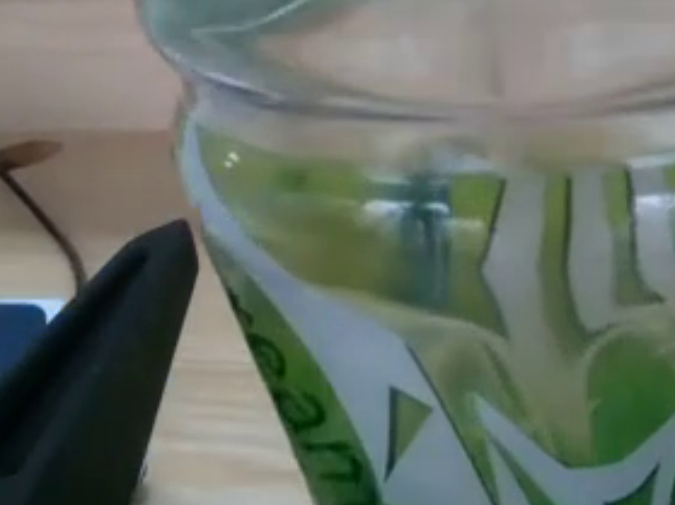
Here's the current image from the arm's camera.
Input: Estimate the distance between the camera and the spot at x=25, y=109.
Output: 57.6 cm.
Input: depth check: the spot at x=124, y=361 vs the spot at x=85, y=259, which is farther
Output: It's the spot at x=85, y=259.
Input: Which is further into the scene, the spot at x=3, y=421 or the spot at x=202, y=491?
Output: The farther one is the spot at x=202, y=491.
